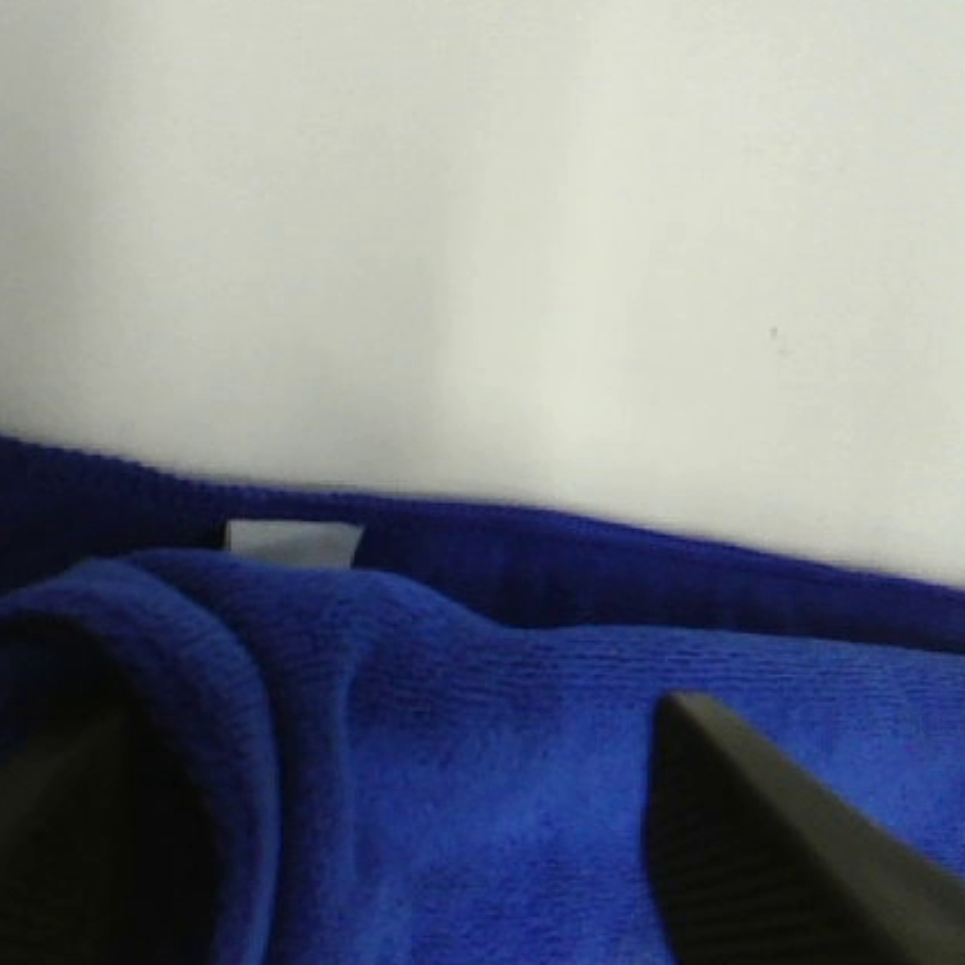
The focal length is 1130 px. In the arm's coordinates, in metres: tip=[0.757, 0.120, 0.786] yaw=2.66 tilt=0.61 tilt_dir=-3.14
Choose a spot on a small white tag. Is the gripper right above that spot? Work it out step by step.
Small white tag: pixel (291, 538)
Spot straight below the gripper: (316, 739)
Error right in the picture ≈ 0.018 m (measured in the arm's xy plane; from this camera angle, the point appears left of the landing spot)
Error up in the picture ≈ 0.017 m
Picture right, in the arm's axes = (cos(yaw), sin(yaw)) = (cos(2.66), sin(2.66)) = (-0.886, 0.463)
Picture up, in the arm's axes = (-sin(yaw), cos(yaw)) = (-0.463, -0.886)
Move = error right * picture right + error up * picture up = 0.018 * (-0.886, 0.463) + 0.017 * (-0.463, -0.886) = (-0.024, -0.007) m
Goal = tip + move = (0.757, 0.120) + (-0.024, -0.007) = (0.733, 0.113) m
Distance to move = sqrt((-0.024)^2 + (-0.007)^2) = 0.025 m
Lined up (within 0.02 m)? 0.025 >= 0.02, so no
